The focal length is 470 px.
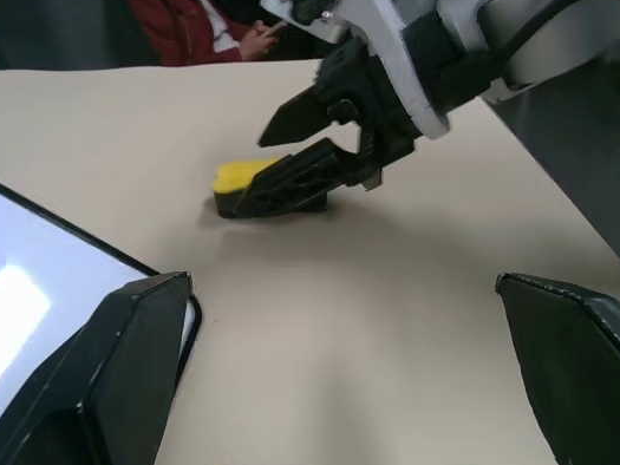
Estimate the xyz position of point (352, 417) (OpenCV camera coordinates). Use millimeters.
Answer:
(17, 72, 180)

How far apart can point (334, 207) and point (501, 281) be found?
19.3 centimetres

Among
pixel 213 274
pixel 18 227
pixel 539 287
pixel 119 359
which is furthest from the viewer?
pixel 213 274

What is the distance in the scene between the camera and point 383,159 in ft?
0.813

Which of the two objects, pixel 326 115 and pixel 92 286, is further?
pixel 326 115

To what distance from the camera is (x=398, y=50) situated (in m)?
0.208

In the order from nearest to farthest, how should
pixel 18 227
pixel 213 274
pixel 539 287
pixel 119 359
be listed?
pixel 119 359 → pixel 539 287 → pixel 18 227 → pixel 213 274

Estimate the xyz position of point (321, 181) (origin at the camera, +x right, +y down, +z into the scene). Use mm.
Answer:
(6, -27, 251)

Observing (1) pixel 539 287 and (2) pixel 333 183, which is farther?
(2) pixel 333 183

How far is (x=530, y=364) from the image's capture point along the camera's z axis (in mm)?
88

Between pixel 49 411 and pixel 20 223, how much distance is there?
14.8cm

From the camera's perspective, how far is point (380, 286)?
23.9 cm

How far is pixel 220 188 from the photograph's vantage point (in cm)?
27.1

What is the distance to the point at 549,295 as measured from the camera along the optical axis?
83mm

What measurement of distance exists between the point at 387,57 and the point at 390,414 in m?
0.154

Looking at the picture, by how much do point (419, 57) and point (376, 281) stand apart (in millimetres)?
110

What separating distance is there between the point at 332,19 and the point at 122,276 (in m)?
0.145

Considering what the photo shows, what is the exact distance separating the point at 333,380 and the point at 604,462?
0.440 ft

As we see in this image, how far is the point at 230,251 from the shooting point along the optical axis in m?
0.257

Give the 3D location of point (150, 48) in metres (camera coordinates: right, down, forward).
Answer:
(-0.313, -0.361, 0.921)

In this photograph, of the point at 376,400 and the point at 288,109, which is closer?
the point at 376,400

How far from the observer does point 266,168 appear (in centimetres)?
26.8

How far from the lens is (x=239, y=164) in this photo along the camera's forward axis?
11.11 inches
